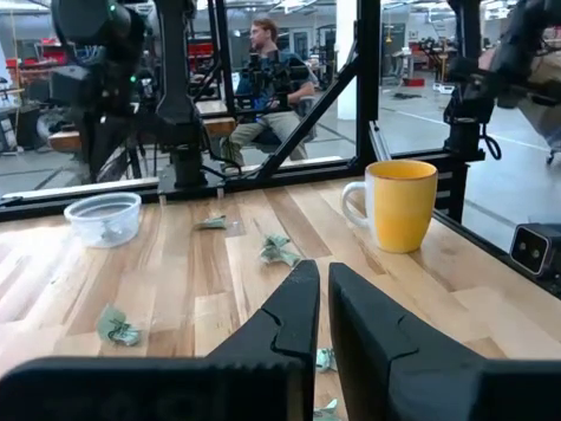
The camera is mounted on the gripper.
- Determine if the orange cup at (402, 205) is positioned left of the end effector. Write 1 for yes and 0 for no.
- 0
- How far does the TCP still need to travel forward to reach the level of the orange cup at (402, 205)?
- 33.7 cm.
